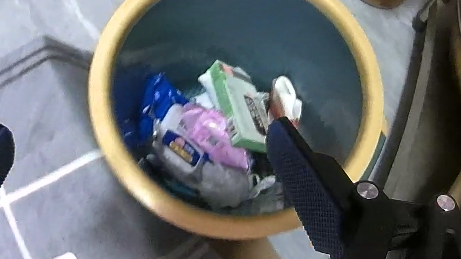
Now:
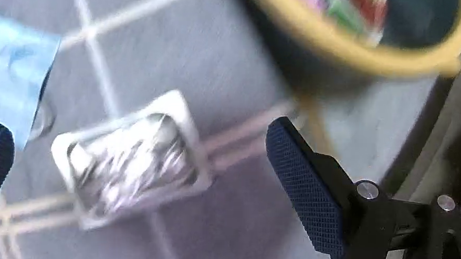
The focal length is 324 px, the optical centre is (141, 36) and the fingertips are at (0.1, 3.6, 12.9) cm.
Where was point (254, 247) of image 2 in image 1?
out of view
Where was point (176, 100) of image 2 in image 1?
[73, 257]
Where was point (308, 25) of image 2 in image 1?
[161, 212]
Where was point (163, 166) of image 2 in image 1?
out of view
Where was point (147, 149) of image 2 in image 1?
out of view
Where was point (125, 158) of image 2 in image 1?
out of view
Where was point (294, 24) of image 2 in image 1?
[150, 211]
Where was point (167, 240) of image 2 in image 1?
out of view
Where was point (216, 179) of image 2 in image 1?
out of view
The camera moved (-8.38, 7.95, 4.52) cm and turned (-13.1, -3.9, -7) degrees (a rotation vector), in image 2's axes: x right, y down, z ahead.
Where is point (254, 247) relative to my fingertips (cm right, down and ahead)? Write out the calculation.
In image 1: out of view, so can't triangulate
Depth by eye ≈ 17.4 cm
Right of the camera ≈ 7.6 cm
Down from the camera ≈ 14.2 cm
Offset = (right, down, depth) - fingertips = (7.6, 14.2, 17.4) - (0.1, 3.6, 12.9) = (7.5, 10.6, 4.5) cm
Between the fingers? no
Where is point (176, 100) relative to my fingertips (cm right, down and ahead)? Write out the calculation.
In image 1: (73, 257)
Lens distortion: too large to triangulate
Depth by eye ≈ 21.7 cm
Right of the camera = (x - centre x) * depth / focal length = (176 - 141) * 21.7 / 324 = 2.3 cm
Down from the camera = (y - centre y) * depth / focal length = (100 - 36) * 21.7 / 324 = 4.3 cm
Offset = (right, down, depth) - fingertips = (2.3, 4.3, 21.7) - (0.1, 3.6, 12.9) = (2.2, 0.7, 8.8) cm
Between the fingers? no
